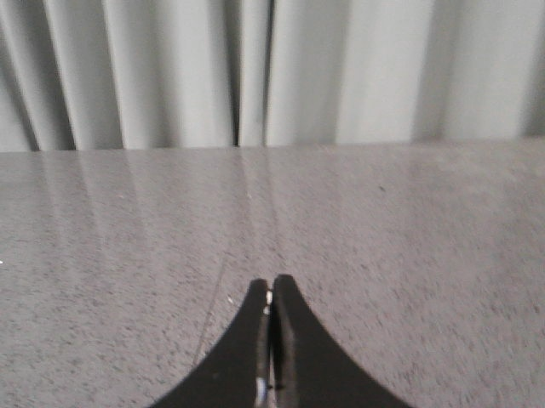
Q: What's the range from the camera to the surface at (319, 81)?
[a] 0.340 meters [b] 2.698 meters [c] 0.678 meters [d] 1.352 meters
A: c
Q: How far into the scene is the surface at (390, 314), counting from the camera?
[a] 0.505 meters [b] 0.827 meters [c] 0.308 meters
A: c
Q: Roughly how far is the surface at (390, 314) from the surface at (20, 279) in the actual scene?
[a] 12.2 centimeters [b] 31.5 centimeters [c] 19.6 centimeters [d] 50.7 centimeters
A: b
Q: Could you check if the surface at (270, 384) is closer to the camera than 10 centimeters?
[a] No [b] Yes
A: b
